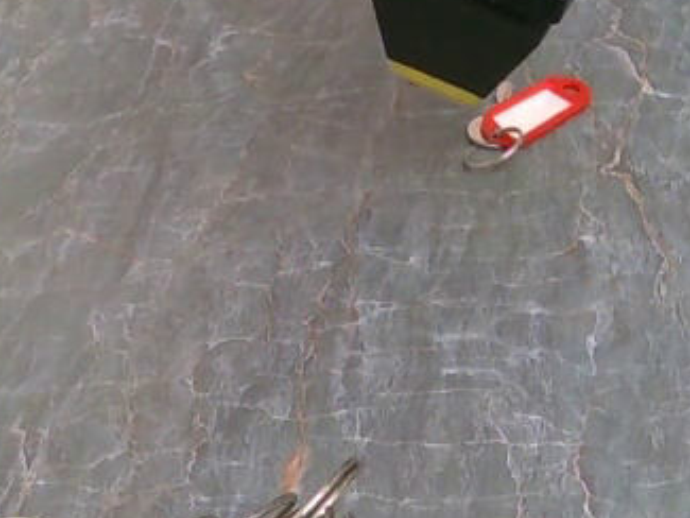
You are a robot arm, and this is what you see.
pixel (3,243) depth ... 330 mm
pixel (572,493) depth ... 230 mm
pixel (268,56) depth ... 387 mm
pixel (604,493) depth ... 228 mm
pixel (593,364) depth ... 257 mm
